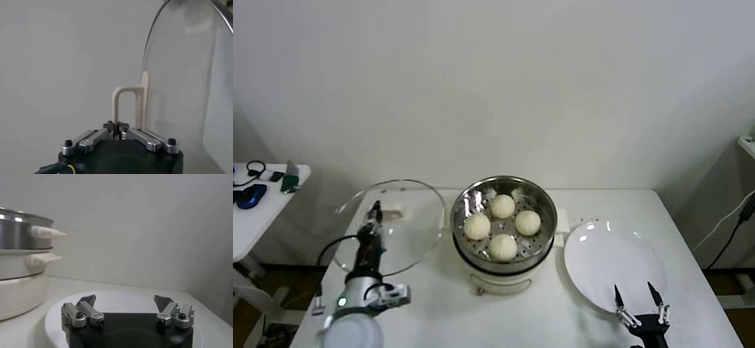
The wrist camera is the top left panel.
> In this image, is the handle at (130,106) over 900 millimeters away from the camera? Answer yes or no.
no
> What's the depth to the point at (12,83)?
542 millimeters
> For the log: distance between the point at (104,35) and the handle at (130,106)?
264 millimeters
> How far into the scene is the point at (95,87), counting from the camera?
553 millimeters
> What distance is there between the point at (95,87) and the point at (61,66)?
143 millimeters
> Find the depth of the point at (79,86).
551 millimeters
